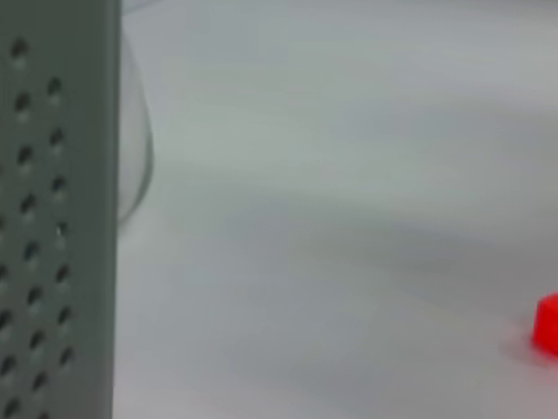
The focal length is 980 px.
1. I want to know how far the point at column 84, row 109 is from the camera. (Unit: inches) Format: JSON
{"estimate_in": 7.7}
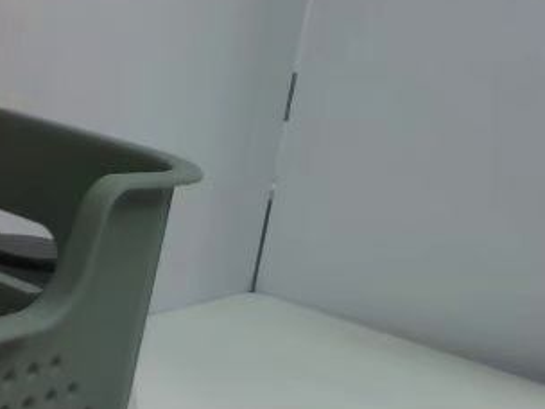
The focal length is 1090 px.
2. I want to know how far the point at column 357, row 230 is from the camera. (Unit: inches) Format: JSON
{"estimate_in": 38.5}
